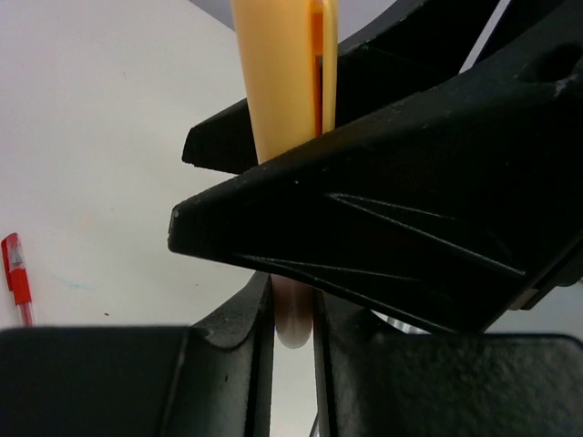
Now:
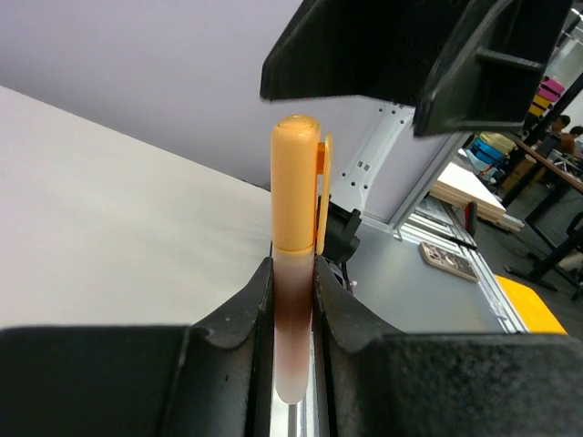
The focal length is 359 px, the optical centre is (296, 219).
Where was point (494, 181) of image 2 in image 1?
out of view
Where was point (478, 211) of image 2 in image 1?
out of view
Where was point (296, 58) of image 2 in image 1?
moved
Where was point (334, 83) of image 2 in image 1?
moved
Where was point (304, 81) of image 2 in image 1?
moved
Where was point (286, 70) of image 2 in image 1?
moved
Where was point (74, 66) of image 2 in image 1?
out of view
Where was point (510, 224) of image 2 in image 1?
out of view
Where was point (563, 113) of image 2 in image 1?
out of view
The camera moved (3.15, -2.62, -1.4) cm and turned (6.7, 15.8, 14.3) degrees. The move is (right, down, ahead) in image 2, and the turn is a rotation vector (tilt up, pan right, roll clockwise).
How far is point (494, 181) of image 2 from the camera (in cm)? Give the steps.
In image 1: out of view, so can't triangulate
Estimated depth: about 421.3 cm
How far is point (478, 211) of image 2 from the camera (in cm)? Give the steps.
In image 1: out of view, so can't triangulate
Estimated depth: about 111.2 cm
